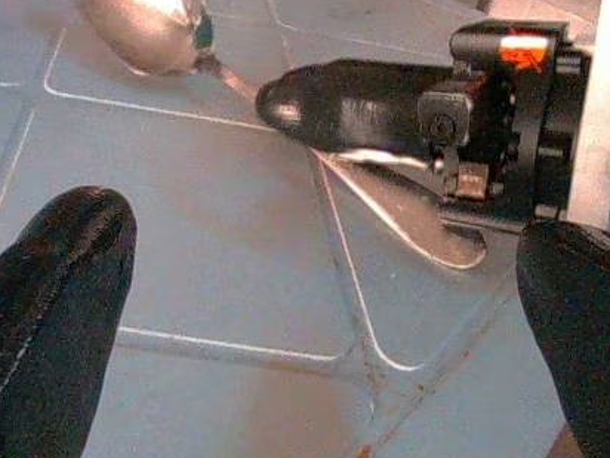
> Which is closer to where the photo was taken from, the spot at pixel (330, 80) or the spoon at (142, 8)? Tell me briefly.
Pretty sure it's the spot at pixel (330, 80).
> Depth check: which is nearer the camera, the spot at pixel (366, 392) or the spot at pixel (80, 412)? Tell me briefly.
The spot at pixel (80, 412) is nearer.
> What's the z-distance of the spot at pixel (353, 131) from the camera? Tell me briefly.
19.5 cm from the camera.
> Is the spot at pixel (348, 323) more than 40 cm from where the picture was taken? Yes or no?
No
> distance from the spot at pixel (366, 392) to the spoon at (142, 8)? Tell me briefly.
Roughly 17.0 cm.
> I want to know how far the spot at pixel (545, 177) is from the camera. Tell me briefly.
I'd say 16.2 cm.
